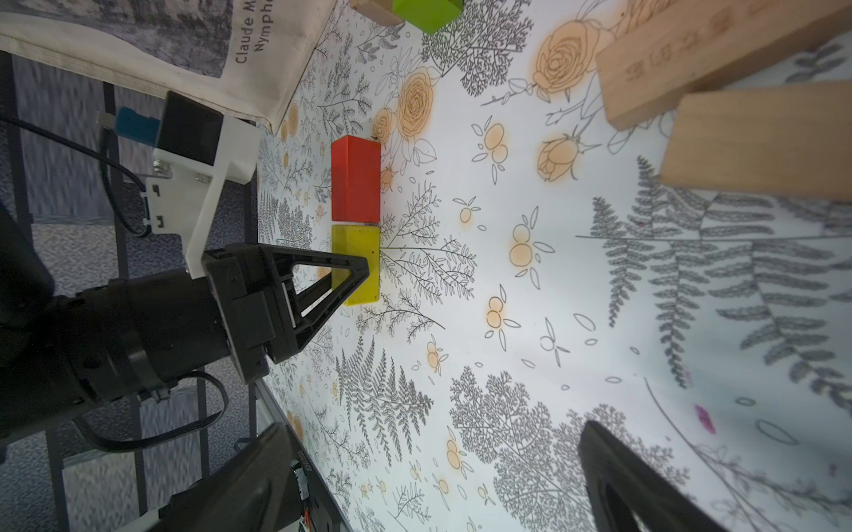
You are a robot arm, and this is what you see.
Wrist-cam up/down from the gripper axis toward the green block at x=424, y=17: Up
sideways alignment to the yellow block at x=353, y=239: Left 2.4 inches
Cam view up-or-down from the gripper axis for the red block at x=356, y=154: Up
the yellow block at x=353, y=239 depth: 9.1 inches
forward gap from fingertips along the gripper's axis to the green block at x=424, y=17: 6.3 inches
